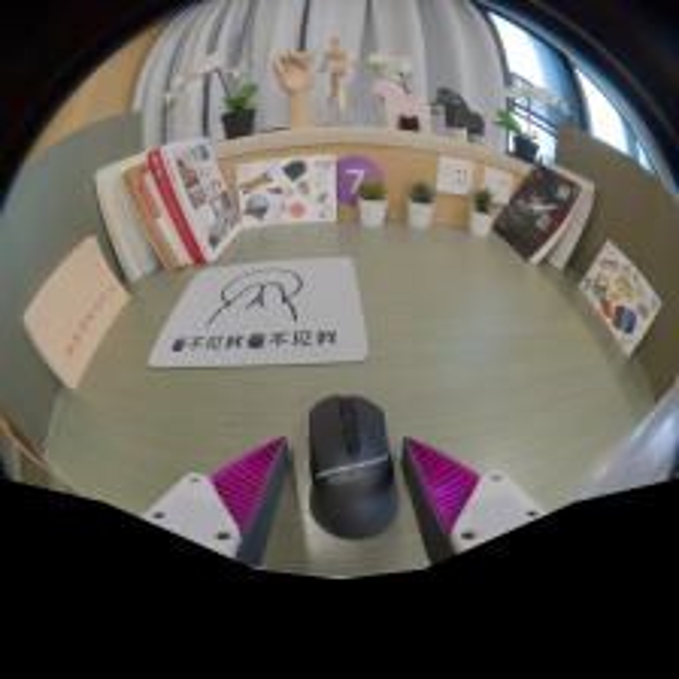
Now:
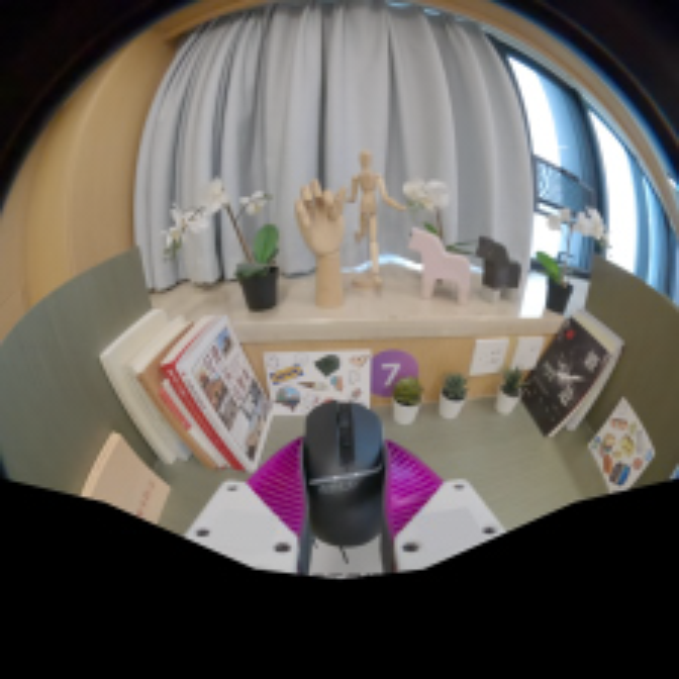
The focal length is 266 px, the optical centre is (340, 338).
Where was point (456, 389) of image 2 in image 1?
[422, 192]
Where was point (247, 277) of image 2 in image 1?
[227, 114]
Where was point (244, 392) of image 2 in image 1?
[214, 194]
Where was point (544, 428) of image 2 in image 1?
[524, 254]
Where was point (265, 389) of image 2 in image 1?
[235, 201]
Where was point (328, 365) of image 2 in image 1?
[295, 169]
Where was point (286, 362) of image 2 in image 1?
[256, 171]
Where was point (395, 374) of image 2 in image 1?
[360, 181]
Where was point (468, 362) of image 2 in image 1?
[433, 177]
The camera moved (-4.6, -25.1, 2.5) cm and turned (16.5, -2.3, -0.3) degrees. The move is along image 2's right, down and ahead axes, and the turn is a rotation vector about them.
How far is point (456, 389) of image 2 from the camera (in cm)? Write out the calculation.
Match in image 1: (422, 192)
Lens distortion: too large to triangulate
Depth ≈ 49.8 cm
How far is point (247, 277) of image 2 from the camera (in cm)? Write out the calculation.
Match in image 1: (227, 114)
Lens distortion: too large to triangulate
Depth ≈ 48.3 cm
